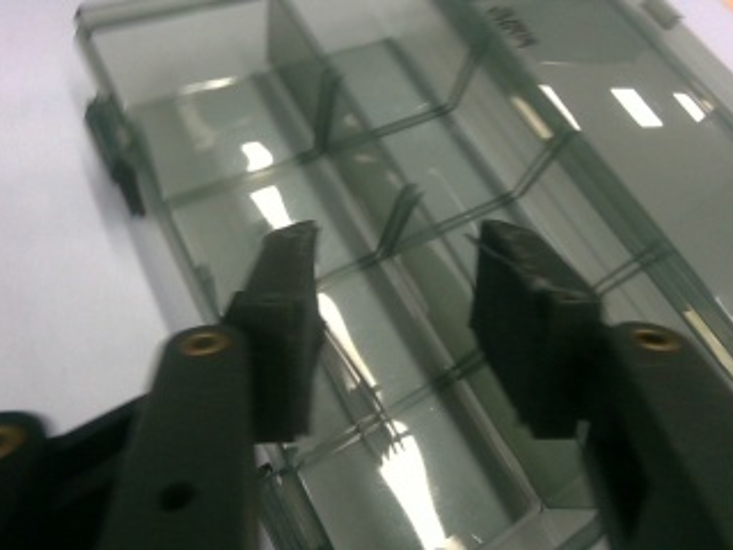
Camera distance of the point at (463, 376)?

Roughly 16.2 cm.

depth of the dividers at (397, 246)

Roughly 17.3 cm.

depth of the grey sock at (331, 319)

Grey sock not found.

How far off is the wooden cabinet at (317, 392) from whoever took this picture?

Not in view.

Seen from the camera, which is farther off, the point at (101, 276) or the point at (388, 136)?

The point at (388, 136).

